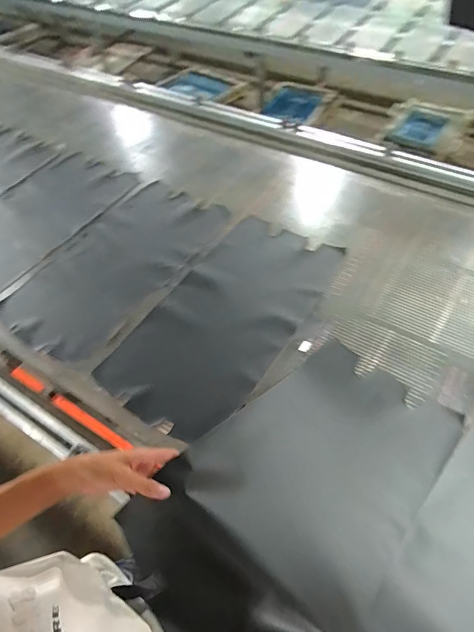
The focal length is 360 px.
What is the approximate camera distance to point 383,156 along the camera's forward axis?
1.316 m

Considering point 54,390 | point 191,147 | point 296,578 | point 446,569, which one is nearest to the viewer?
point 296,578

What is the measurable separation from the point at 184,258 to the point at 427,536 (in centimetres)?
88.9

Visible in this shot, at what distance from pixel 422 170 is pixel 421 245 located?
36.8 cm

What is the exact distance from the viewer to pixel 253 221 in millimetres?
1164

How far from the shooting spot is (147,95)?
5.235ft

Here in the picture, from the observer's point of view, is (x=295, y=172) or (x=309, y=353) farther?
(x=295, y=172)

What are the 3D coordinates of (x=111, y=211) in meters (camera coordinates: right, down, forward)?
(-0.382, -0.303, 1.215)

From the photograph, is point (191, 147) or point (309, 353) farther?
point (191, 147)

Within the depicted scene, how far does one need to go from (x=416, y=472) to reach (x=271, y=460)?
30.3 cm

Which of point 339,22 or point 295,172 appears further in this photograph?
point 339,22

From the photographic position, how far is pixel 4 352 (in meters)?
0.954

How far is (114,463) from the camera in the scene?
1.486ft

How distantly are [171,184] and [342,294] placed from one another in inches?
27.82

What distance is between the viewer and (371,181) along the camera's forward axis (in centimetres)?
129.6

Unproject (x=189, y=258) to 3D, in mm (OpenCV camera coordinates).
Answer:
(-132, -146, 1078)

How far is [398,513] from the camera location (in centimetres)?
60.1

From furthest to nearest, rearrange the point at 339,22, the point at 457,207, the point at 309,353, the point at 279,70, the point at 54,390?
the point at 279,70 → the point at 339,22 → the point at 457,207 → the point at 54,390 → the point at 309,353

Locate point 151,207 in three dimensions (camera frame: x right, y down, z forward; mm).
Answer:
(-265, -324, 1248)

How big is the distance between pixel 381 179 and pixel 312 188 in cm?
23.0

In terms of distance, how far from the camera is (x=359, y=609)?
17.84 inches

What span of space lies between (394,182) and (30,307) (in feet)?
3.900

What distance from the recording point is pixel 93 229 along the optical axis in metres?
1.167
